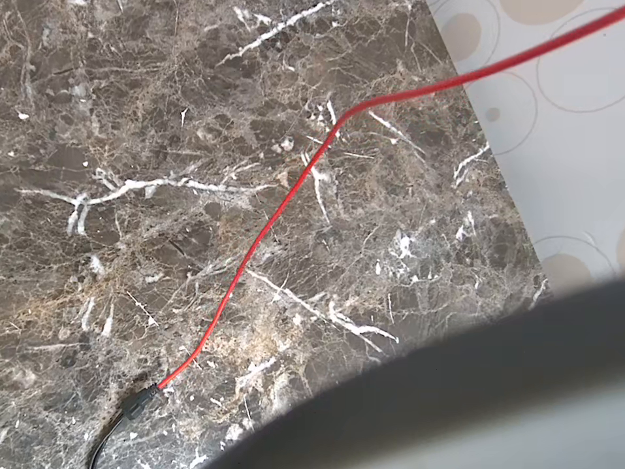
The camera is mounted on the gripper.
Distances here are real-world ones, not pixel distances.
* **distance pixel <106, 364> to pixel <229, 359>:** 4.0 inches
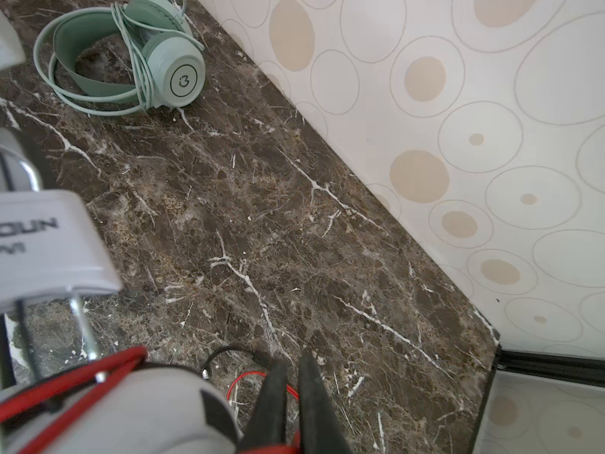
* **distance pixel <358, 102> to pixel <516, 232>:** 13.0 inches
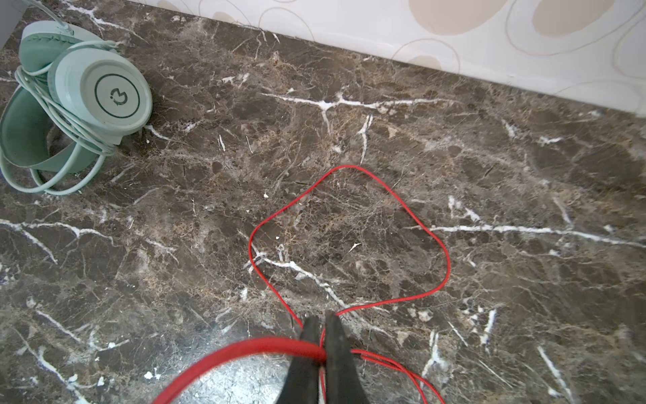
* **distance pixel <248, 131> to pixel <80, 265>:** 11.5 inches
